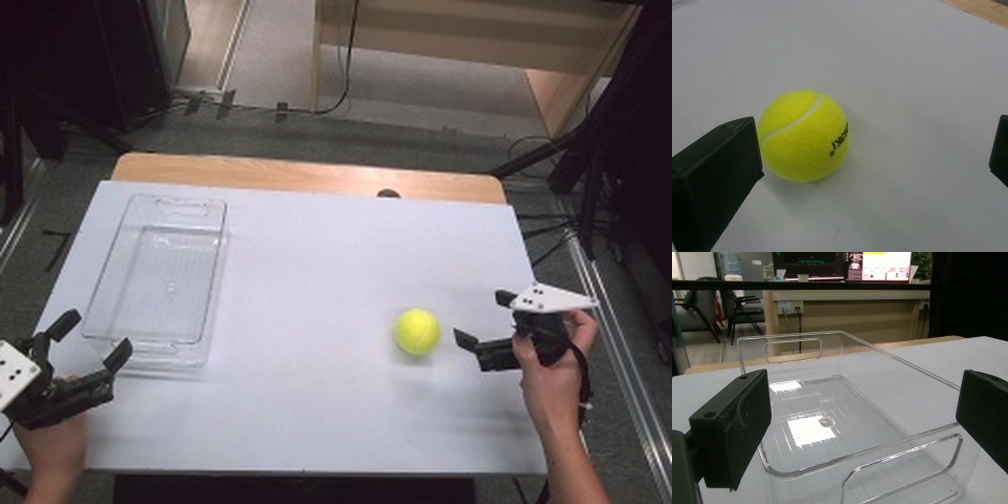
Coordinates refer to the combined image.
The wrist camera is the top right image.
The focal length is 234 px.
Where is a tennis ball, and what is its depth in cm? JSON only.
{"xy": [804, 135], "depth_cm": 14.6}
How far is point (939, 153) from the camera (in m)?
0.201
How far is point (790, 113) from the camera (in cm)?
14.9
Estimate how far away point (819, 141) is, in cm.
14.9
